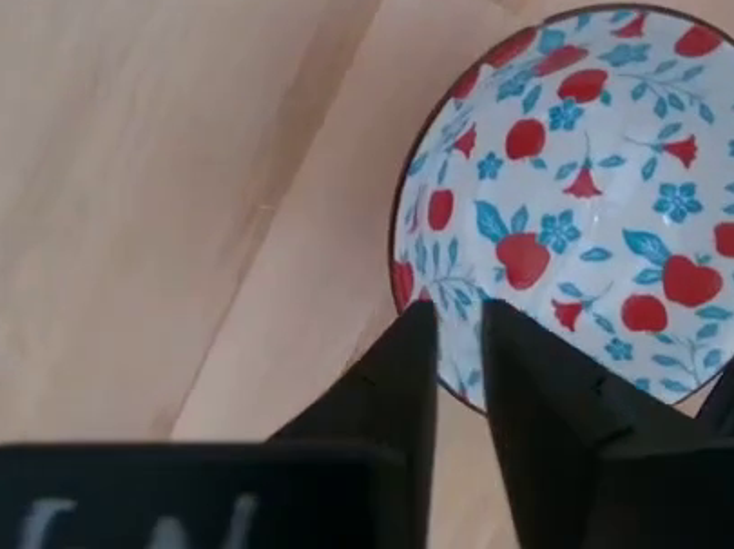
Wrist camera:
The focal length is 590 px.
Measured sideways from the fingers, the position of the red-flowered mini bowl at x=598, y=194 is 56 millimetres right.
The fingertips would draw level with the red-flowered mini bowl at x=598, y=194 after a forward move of 99 millimetres.
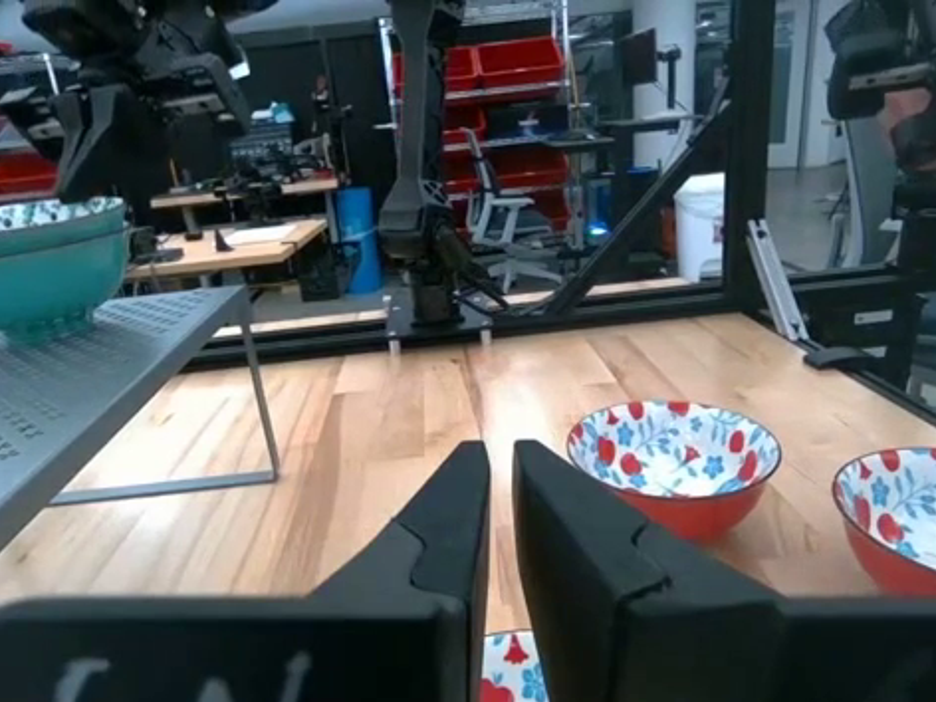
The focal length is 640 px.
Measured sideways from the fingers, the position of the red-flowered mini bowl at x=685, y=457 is 148 millimetres right.
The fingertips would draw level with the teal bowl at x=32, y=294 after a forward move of 235 millimetres.
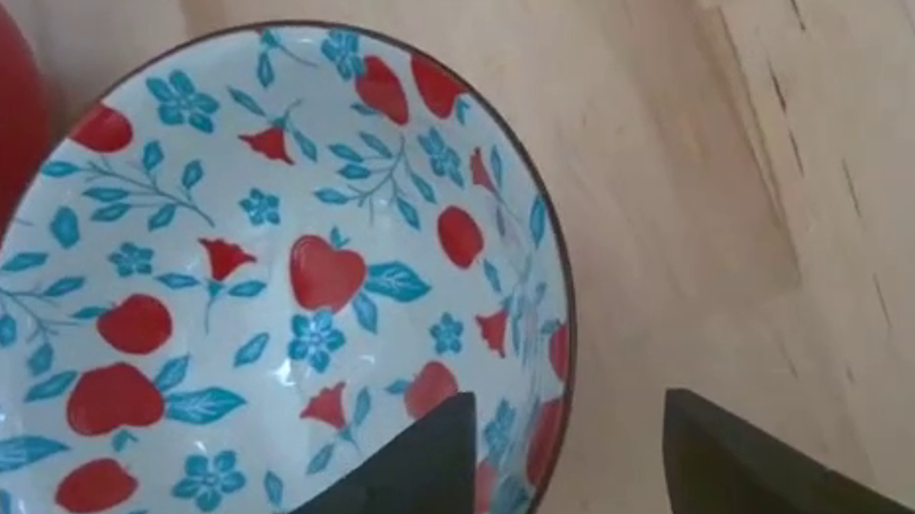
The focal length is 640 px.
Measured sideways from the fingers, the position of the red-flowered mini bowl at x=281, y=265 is 69 millimetres left.
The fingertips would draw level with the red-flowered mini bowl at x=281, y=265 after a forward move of 56 millimetres.
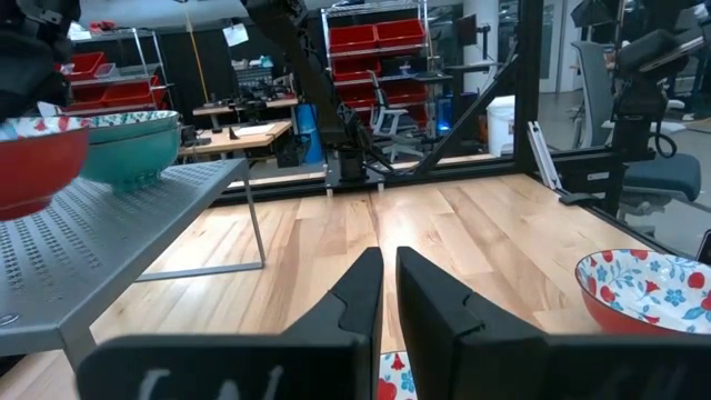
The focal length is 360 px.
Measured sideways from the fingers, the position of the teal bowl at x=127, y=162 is 232 millimetres left.
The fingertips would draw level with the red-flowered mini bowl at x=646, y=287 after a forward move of 196 millimetres.
